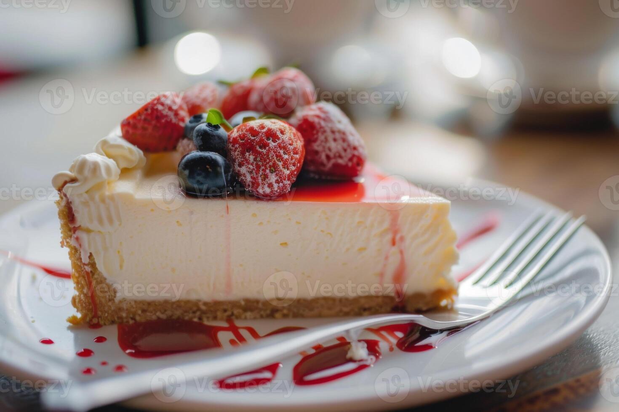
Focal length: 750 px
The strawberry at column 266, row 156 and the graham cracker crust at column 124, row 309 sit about 6 cm from each other.
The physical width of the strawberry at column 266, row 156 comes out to 2 cm.
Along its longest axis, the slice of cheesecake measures 12 cm.
